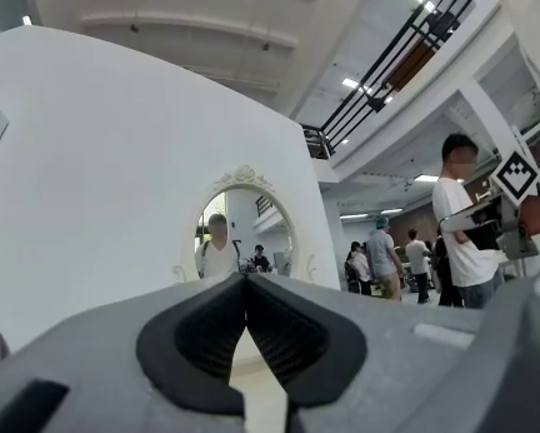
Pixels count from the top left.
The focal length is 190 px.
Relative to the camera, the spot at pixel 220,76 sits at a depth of 4.41 metres.
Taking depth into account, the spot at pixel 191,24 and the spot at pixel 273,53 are 2.30 metres apart.
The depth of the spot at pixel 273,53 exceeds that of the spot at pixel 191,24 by 1.33 metres.
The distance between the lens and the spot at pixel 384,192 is 5.26 metres.
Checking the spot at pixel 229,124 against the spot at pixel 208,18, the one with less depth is the spot at pixel 229,124.
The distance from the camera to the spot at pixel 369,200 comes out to 5.85 metres.
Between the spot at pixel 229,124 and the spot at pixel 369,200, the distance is 5.97 metres.
